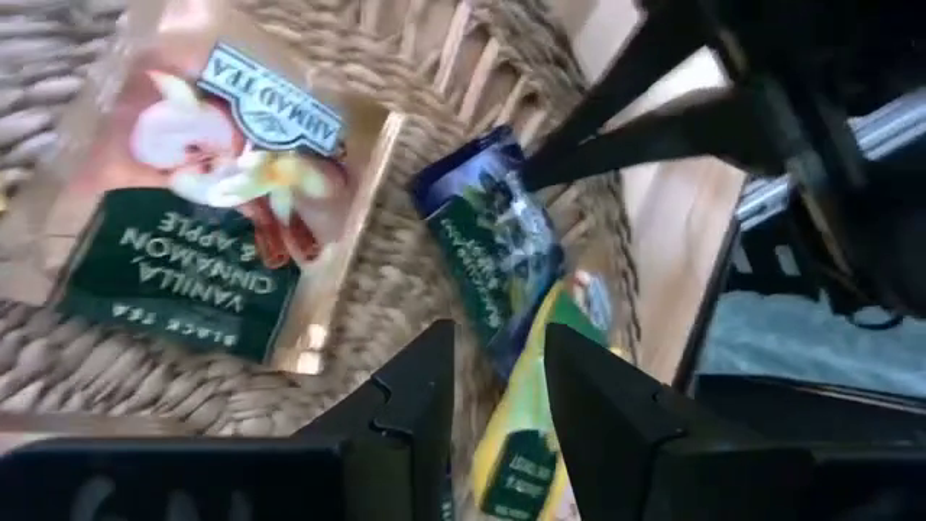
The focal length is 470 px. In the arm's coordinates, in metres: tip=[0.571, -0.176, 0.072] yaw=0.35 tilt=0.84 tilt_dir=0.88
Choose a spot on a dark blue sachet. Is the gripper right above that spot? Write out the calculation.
Dark blue sachet: pixel (485, 233)
Spot straight below the gripper: (414, 334)
Error right in the image ≈ 0.025 m
Error up in the image ≈ 0.031 m
Image right, in the arm's axes = (cos(yaw), sin(yaw)) = (cos(0.35), sin(0.35)) = (0.939, 0.343)
Image up, in the arm's axes = (-sin(yaw), cos(yaw)) = (-0.343, 0.939)
Move = error right · image right + error up · image up = 0.025 · (0.939, 0.343) + 0.031 · (-0.343, 0.939) = (0.013, 0.038) m
New position = tip + move = (0.571, -0.176) + (0.013, 0.038) = (0.584, -0.138) m
Distance to move = √(0.013² + 0.038²) = 0.040 m
Lined up (within 0.02 m)? 0.040 ≥ 0.02, so no
